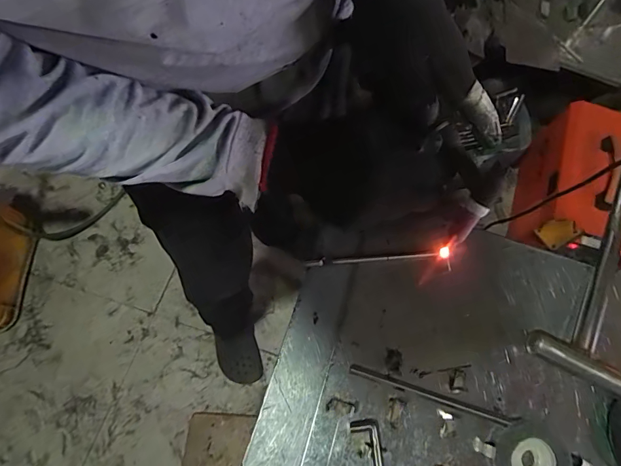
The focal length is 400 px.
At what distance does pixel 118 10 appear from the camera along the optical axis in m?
0.24

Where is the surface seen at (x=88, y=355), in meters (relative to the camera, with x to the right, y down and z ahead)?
(-0.634, 0.353, 1.226)

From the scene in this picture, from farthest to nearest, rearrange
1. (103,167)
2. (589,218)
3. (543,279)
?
(589,218), (543,279), (103,167)

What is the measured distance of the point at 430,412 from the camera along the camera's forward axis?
1.129 feet

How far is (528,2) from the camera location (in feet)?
3.69

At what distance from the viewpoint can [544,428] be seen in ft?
1.09

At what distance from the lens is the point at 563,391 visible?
0.35 metres

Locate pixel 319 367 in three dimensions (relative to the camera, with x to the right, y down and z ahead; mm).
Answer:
(9, 120, 357)

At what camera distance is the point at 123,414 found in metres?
1.17

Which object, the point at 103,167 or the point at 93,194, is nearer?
the point at 103,167

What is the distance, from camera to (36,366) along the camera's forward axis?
1.22m

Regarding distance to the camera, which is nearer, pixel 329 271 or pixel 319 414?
pixel 319 414

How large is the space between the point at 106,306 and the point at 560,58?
1.51m

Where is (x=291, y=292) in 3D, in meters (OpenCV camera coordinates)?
(-0.055, 0.188, 1.266)

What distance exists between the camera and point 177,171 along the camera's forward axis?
35.0cm

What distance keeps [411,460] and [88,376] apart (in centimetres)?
112.9

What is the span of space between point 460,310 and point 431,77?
21.5 cm

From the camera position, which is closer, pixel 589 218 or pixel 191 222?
pixel 191 222

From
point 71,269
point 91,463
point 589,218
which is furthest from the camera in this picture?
point 71,269

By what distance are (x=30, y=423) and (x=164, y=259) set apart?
1.804ft

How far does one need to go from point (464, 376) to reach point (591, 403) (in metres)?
0.12

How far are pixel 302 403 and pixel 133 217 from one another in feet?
3.93

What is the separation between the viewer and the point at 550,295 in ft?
1.23
